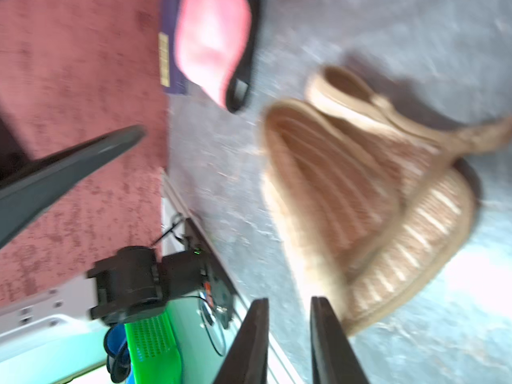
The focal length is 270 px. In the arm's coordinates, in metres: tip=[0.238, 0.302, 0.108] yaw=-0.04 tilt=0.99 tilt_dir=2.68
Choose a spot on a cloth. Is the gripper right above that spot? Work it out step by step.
Cloth: pixel (363, 196)
Where the gripper would land: (427, 249)
Offset right in the image ≈ -0.035 m
Offset up in the image ≈ 0.023 m
Image right, in the arm's axes = (cos(yaw), sin(yaw)) = (cos(-0.04), sin(-0.04)) = (0.999, -0.040)
Image up, in the arm's axes = (-sin(yaw), cos(yaw)) = (0.040, 0.999)
Move = offset right × image right + offset up × image up = -0.035 × (0.999, -0.040) + 0.023 × (0.040, 0.999) = (-0.034, 0.024) m
New position = tip + move = (0.238, 0.302) + (-0.034, 0.024) = (0.204, 0.326) m
Length of the move = √((-0.034)² + 0.024²) = 0.042 m
Lined up (within 0.02 m)? 0.042 ≥ 0.02, so no
